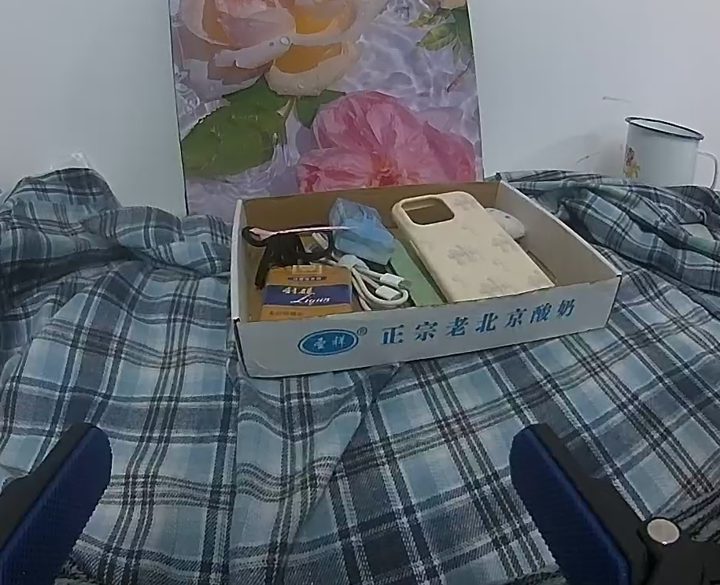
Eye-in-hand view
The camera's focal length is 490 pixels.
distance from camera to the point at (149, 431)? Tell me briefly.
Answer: The depth is 23.1 centimeters.
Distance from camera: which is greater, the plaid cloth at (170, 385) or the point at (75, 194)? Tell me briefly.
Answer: The point at (75, 194), I'd say.
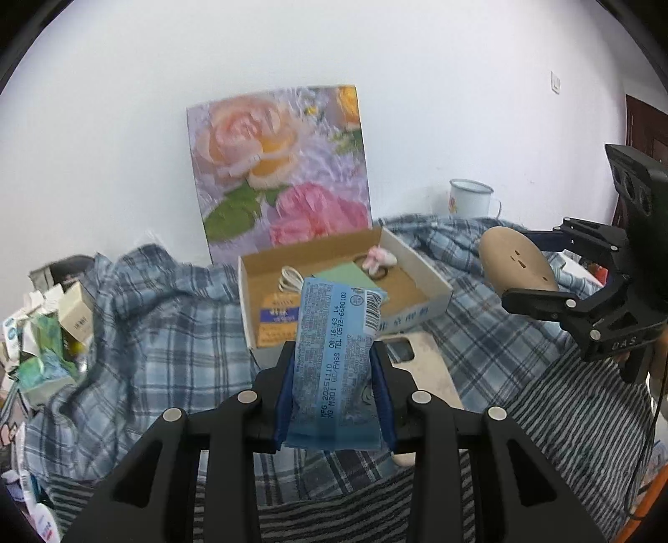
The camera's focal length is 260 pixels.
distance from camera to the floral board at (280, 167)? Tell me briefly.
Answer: The depth is 39.0 centimeters.
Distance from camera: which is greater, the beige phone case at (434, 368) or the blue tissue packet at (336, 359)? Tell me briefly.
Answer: The beige phone case, I'd say.
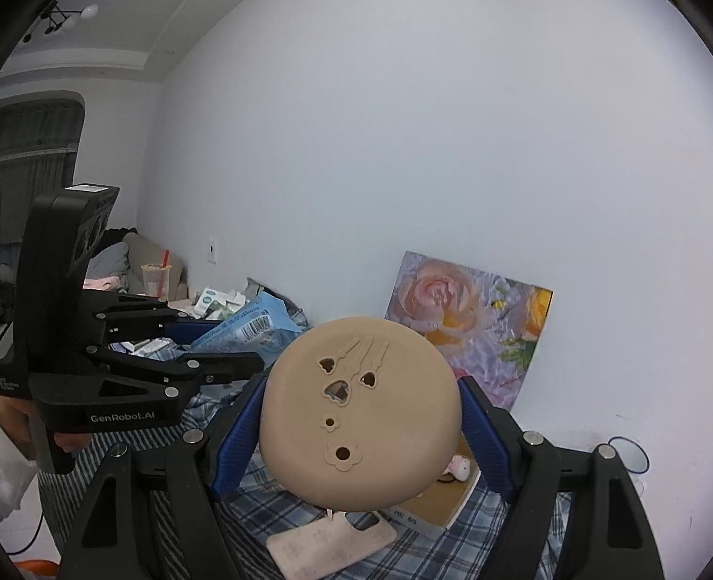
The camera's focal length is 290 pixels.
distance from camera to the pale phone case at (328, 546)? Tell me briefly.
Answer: The depth is 22.2 centimeters.
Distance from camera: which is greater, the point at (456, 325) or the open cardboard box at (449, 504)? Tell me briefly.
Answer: The point at (456, 325), I'd say.
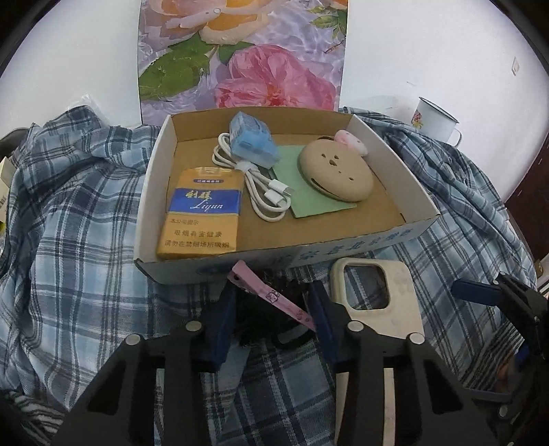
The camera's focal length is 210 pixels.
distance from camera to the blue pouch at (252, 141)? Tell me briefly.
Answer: The depth is 16.5 centimeters.
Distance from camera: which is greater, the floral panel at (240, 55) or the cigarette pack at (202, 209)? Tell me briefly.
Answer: The floral panel, I'd say.
